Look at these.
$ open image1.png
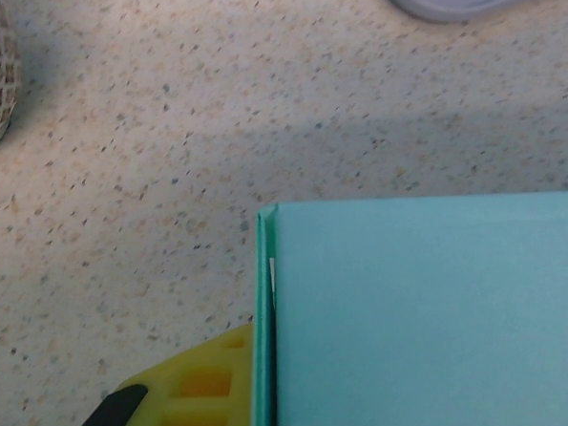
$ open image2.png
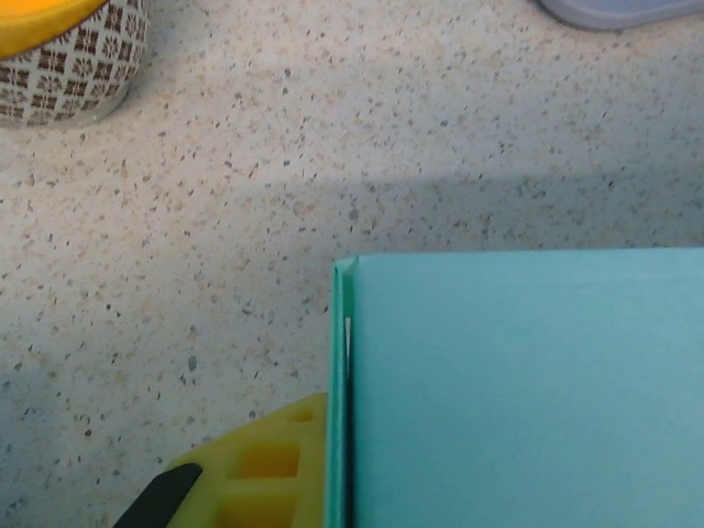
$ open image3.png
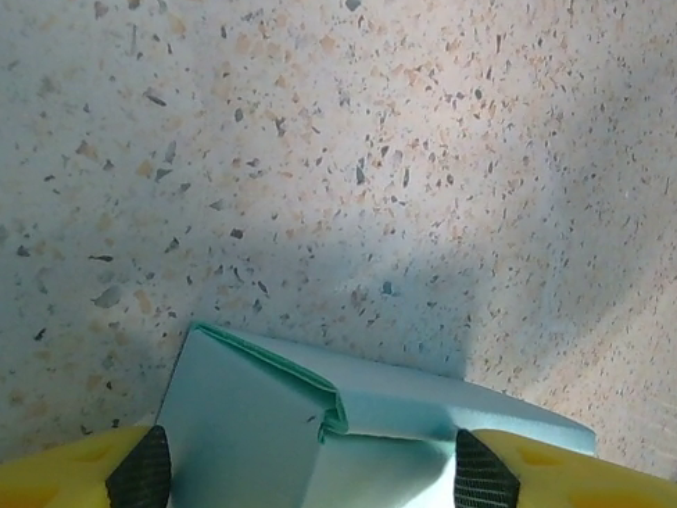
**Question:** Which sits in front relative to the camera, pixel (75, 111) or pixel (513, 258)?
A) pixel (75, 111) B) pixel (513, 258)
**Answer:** A)

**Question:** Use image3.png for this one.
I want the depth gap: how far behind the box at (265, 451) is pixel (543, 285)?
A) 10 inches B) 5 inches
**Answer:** B)

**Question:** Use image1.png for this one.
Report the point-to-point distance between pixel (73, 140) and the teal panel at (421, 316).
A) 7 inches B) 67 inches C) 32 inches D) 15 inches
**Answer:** A)

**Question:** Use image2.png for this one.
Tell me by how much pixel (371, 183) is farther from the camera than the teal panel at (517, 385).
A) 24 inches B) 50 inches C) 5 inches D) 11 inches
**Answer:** C)

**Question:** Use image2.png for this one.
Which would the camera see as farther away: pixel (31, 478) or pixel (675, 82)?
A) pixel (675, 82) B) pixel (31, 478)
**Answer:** A)

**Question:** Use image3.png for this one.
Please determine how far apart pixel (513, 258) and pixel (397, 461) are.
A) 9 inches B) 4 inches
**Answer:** B)

